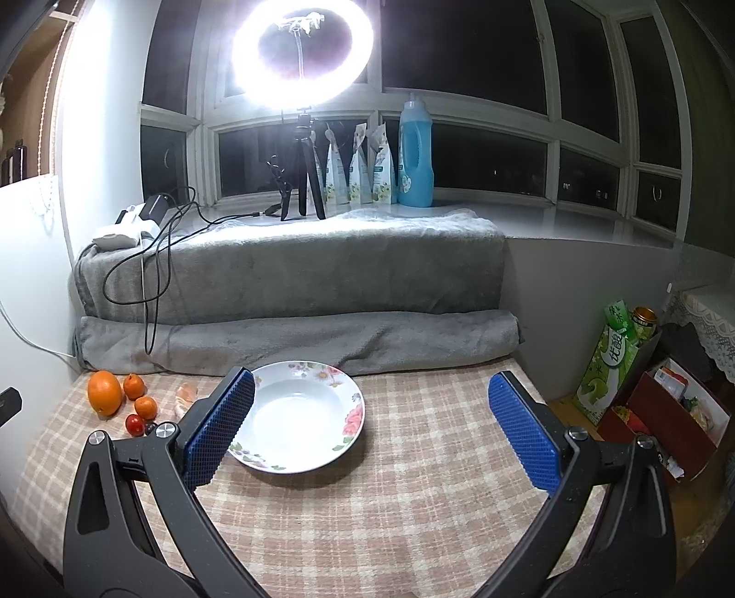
Point x=446, y=150 sits deeper in the scene than point x=348, y=345, by sixty-six centimetres.
Of point x=309, y=173 and point x=213, y=335, the lower depth value goes to point x=213, y=335.
In camera coordinates, point x=310, y=52 has a depth of thirty-eight centimetres.
